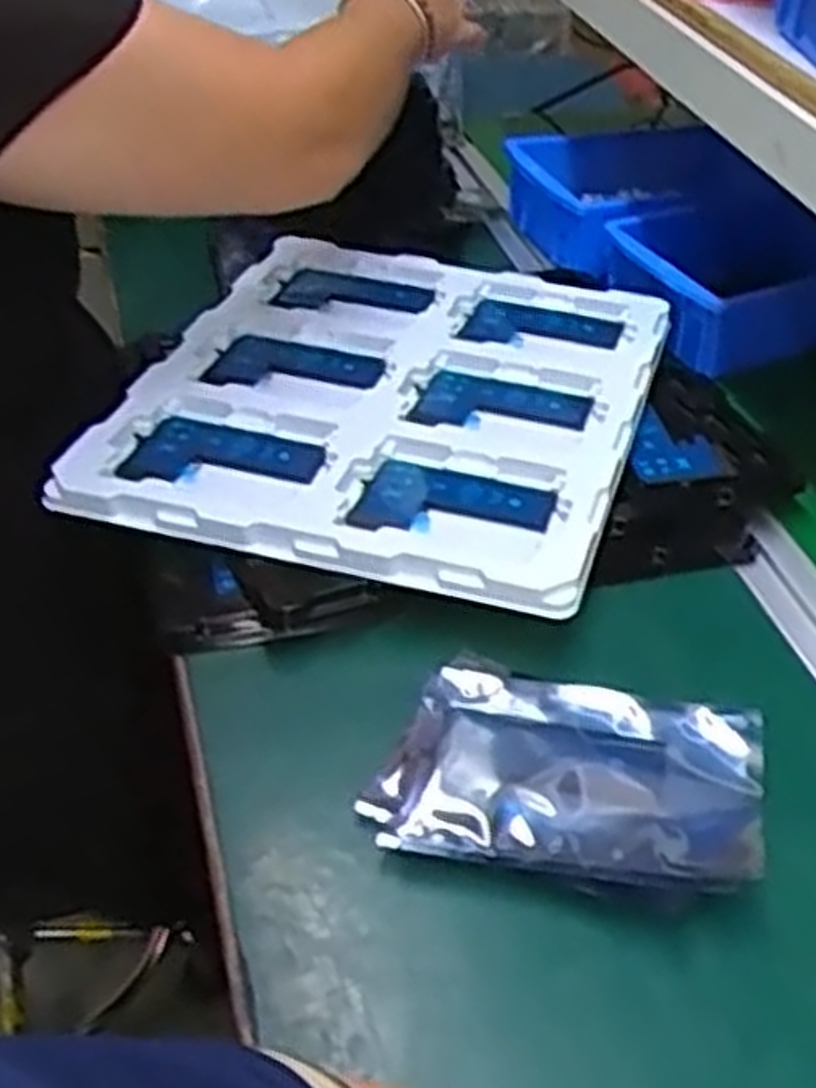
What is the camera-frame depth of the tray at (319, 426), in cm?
70.6
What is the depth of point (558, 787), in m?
0.511
